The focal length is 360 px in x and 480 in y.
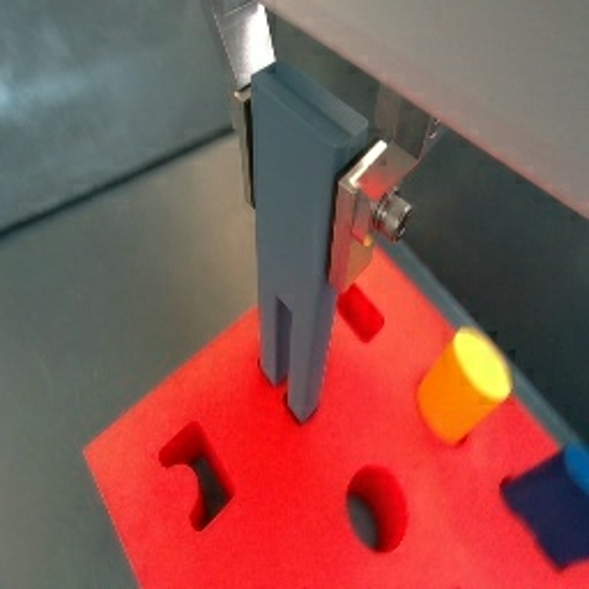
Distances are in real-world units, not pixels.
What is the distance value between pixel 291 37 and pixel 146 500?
0.385 metres

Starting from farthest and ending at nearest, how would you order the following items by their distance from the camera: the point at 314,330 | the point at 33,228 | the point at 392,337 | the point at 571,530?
the point at 33,228 > the point at 392,337 > the point at 571,530 > the point at 314,330

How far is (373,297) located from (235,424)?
0.124 meters

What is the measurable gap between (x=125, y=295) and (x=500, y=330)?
1.075 feet

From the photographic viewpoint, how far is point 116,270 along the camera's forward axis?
0.309 metres

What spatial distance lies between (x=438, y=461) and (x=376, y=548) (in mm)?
58

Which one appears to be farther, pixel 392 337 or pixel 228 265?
pixel 228 265

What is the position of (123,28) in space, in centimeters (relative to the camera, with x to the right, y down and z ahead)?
(-16.1, -19.5, 34.7)

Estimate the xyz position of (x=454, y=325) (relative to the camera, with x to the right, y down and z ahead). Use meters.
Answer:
(0.153, 0.022, 0.329)

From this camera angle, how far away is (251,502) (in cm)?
19.5

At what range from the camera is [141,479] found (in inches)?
7.59

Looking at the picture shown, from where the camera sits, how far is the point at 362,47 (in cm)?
7.7

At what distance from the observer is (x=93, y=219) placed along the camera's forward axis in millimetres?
330

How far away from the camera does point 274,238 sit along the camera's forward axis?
5.81 inches

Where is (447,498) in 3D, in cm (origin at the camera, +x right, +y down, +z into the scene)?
(9.4, 9.0, 21.0)

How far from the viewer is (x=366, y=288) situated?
0.272 m

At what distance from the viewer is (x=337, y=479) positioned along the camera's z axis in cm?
20.7

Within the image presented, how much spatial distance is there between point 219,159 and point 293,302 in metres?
0.266

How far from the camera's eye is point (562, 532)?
0.189 metres

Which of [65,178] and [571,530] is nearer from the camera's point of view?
[571,530]

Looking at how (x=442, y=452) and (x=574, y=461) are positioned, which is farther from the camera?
(x=442, y=452)

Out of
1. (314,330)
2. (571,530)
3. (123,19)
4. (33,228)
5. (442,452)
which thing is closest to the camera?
(314,330)

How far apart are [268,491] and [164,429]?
65 mm
